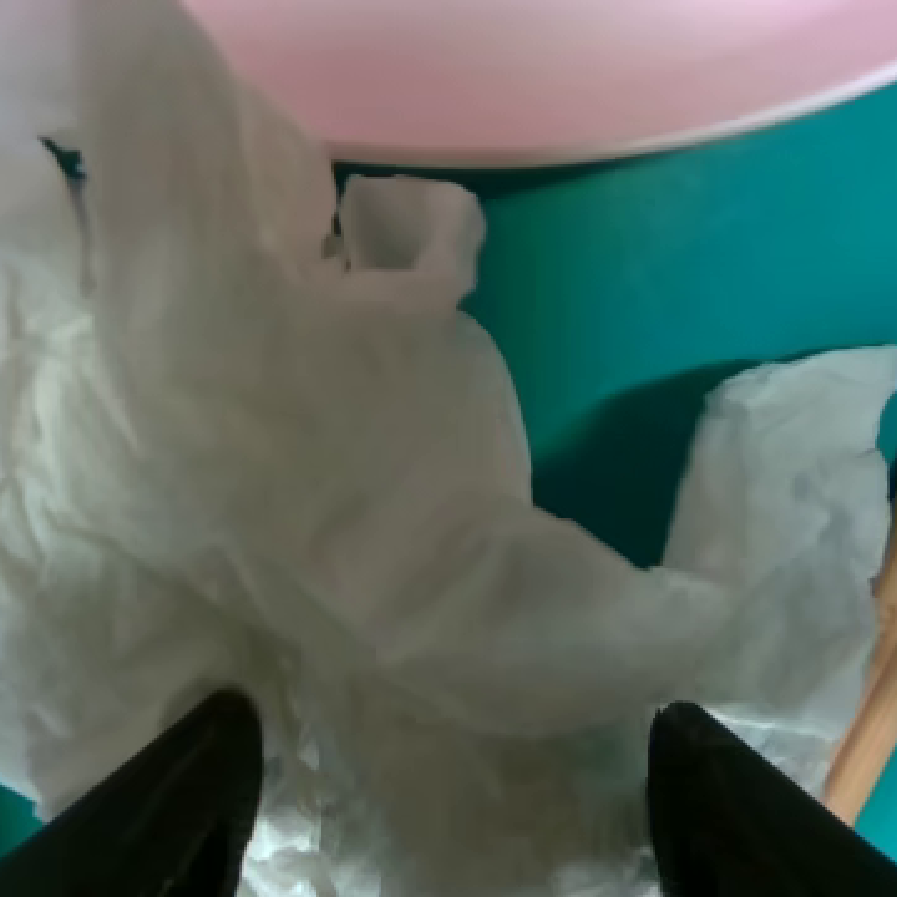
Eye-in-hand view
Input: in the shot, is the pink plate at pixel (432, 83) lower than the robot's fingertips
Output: No.
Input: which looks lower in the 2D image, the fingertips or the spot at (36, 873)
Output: The spot at (36, 873) is lower in the 2D image.
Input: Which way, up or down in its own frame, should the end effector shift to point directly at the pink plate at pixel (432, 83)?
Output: To aim directly at the pink plate at pixel (432, 83), the end effector must shift, in its own frame, up.
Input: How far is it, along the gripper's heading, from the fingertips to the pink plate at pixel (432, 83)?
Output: Moving straight along its axis, the tool tip reaches the level of the pink plate at pixel (432, 83) after 5mm.
